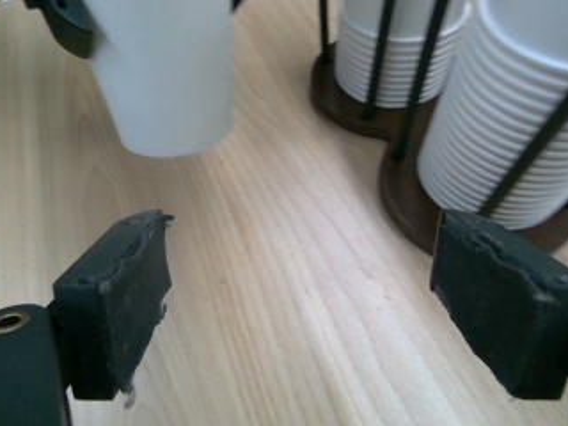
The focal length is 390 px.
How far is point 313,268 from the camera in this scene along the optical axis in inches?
8.28

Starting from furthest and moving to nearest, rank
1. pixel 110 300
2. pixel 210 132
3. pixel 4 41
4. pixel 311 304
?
pixel 4 41 > pixel 311 304 > pixel 210 132 > pixel 110 300

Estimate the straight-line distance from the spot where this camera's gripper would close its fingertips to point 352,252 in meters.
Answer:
0.11

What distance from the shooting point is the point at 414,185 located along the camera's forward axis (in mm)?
223

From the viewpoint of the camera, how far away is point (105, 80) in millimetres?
150

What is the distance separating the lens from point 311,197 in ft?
0.77

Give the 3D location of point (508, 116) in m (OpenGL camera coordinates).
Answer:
(0.086, 0.037, -0.151)

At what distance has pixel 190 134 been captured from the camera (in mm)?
162

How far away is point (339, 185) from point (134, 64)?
0.458 feet

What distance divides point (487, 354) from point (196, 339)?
0.477 feet

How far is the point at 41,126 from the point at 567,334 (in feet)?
1.08

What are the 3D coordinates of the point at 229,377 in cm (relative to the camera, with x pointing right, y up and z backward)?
(-2.6, -7.8, -18.2)

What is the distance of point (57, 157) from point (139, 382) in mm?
174

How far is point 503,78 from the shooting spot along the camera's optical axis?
14.4cm

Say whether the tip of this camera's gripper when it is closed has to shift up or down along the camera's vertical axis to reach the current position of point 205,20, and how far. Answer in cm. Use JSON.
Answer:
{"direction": "up", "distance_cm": 7.5}

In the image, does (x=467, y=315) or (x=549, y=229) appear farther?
(x=549, y=229)

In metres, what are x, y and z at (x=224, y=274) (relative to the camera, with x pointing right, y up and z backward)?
(-0.033, -0.034, -0.211)

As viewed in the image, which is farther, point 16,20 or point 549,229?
point 16,20

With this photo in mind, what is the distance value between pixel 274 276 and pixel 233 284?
2.3 cm

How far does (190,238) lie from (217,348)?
66mm

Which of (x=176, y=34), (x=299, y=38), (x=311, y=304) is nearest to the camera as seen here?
(x=176, y=34)

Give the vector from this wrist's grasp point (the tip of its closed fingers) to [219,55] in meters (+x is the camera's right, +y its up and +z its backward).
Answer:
(-0.030, 0.068, -0.037)

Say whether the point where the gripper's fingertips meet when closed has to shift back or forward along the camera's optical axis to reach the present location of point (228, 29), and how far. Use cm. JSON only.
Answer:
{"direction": "forward", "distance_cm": 3.5}

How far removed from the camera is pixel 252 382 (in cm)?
18.0

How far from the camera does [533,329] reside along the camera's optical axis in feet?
0.22

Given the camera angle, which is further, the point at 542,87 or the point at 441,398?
the point at 441,398

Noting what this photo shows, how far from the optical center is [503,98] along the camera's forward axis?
148mm
